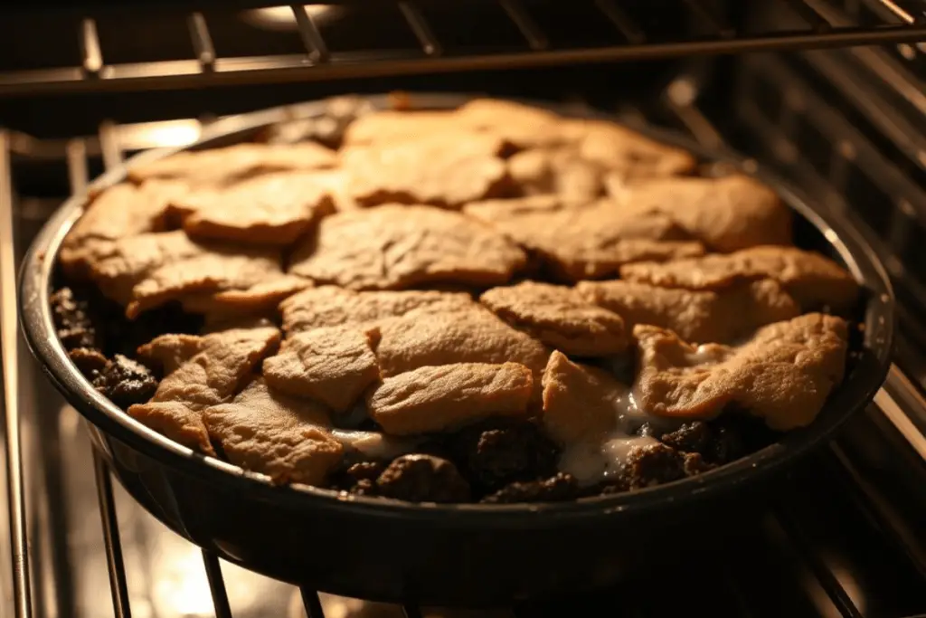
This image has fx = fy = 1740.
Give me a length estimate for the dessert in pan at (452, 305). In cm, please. 24.9 cm
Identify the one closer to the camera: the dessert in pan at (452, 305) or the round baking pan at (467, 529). the round baking pan
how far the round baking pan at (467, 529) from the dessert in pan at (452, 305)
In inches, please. 3.8 in
